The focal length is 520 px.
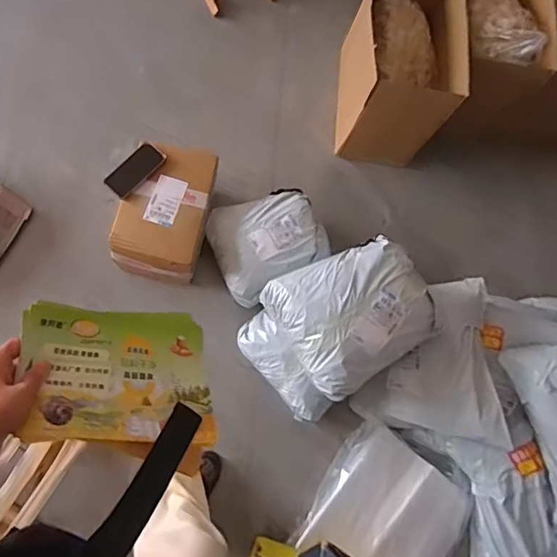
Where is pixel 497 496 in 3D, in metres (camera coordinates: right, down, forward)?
(0.428, 0.438, 1.276)

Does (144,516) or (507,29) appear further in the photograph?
(507,29)

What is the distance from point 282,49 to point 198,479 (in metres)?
1.301

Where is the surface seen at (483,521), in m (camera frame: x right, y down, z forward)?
(0.413, 0.507, 1.324)

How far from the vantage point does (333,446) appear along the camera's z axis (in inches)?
54.56

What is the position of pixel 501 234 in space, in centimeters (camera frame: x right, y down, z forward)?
(64.2, -15.4, 173.8)

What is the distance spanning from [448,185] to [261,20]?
31.30 inches

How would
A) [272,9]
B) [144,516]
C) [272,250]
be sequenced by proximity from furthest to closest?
[272,9] > [272,250] > [144,516]

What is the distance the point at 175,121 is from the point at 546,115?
104.9cm

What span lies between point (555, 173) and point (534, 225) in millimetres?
159

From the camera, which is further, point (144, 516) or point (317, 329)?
point (317, 329)

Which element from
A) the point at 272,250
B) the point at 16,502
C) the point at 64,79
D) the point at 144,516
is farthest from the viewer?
the point at 64,79

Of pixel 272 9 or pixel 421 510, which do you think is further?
pixel 272 9

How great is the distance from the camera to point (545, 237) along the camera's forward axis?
1.716 metres

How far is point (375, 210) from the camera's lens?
58.65 inches

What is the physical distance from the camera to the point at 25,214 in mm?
1302

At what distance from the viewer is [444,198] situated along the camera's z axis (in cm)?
173.3

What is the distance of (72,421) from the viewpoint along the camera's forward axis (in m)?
0.498

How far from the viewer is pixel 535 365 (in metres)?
1.270

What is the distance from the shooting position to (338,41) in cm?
166.2

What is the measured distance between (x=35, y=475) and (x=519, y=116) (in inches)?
61.44

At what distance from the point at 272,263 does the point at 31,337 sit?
2.627 feet

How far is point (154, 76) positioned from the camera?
1.574 meters
